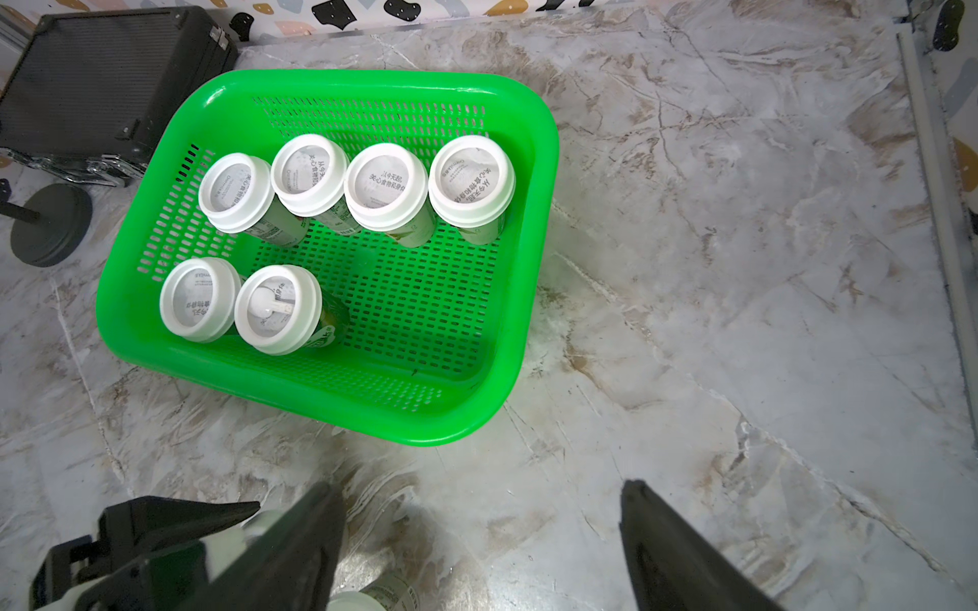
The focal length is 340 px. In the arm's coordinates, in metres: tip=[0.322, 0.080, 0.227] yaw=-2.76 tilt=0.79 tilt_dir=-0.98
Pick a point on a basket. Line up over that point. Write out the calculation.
Basket: at (370, 417)
Where the gripper would land: (534, 446)
Gap right in the picture ~ -0.100 m
Gap up in the picture ~ 0.021 m
Picture right, in the arm's axes = (cos(yaw), sin(yaw)) = (cos(-2.76), sin(-2.76)) = (-0.928, -0.372)
Picture up, in the arm's axes = (-sin(yaw), cos(yaw)) = (0.372, -0.928)
Move = gap right * picture right + gap up * picture up = -0.100 * (-0.928, -0.372) + 0.021 * (0.372, -0.928) = (0.101, 0.018) m
New position = tip + move = (0.322, 0.080) + (0.101, 0.018) = (0.423, 0.098) m
Length of the move = sqrt(0.101**2 + 0.018**2) = 0.103 m
Lined up to begin with (within 0.02 m)? 0.103 >= 0.02, so no
